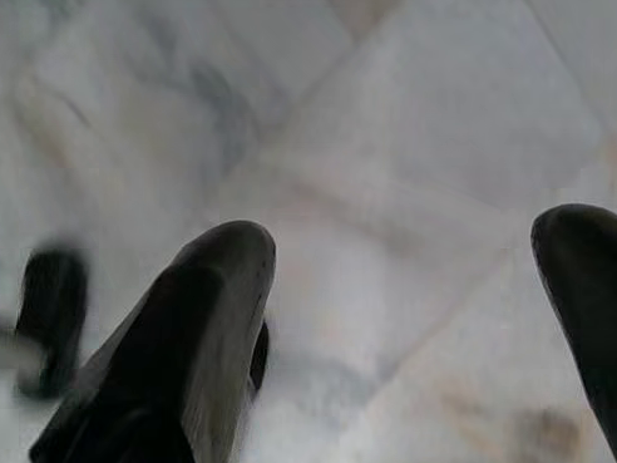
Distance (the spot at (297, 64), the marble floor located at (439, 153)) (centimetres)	20
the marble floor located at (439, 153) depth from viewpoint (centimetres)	60
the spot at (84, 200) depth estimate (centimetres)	62
